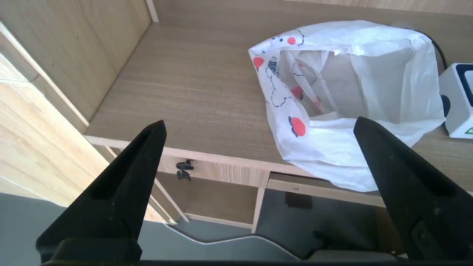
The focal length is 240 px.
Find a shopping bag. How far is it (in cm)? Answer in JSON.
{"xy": [347, 96], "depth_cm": 44.9}
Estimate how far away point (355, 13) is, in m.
0.61
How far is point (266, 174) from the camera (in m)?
0.46
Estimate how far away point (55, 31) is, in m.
0.34
